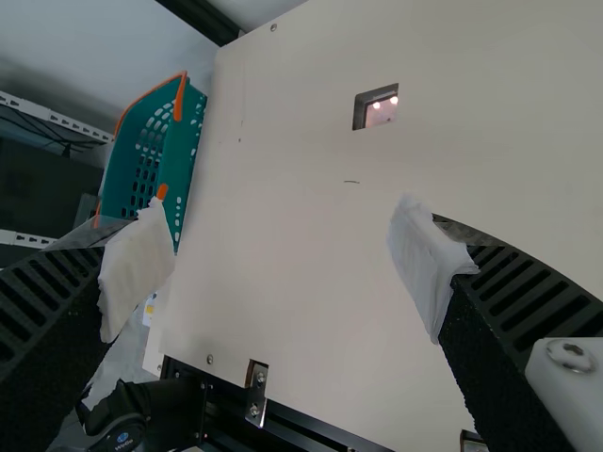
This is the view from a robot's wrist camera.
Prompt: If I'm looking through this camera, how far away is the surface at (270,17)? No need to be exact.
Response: 704 millimetres

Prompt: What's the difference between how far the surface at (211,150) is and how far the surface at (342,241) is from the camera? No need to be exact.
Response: 238 millimetres

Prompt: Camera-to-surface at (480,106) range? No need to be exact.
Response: 377 millimetres

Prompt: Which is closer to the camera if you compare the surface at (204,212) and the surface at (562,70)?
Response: the surface at (562,70)

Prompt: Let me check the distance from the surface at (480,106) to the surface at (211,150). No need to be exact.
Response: 475 millimetres

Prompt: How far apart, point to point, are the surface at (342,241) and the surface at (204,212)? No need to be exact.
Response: 310 millimetres

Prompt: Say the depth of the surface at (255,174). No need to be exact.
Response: 592 millimetres

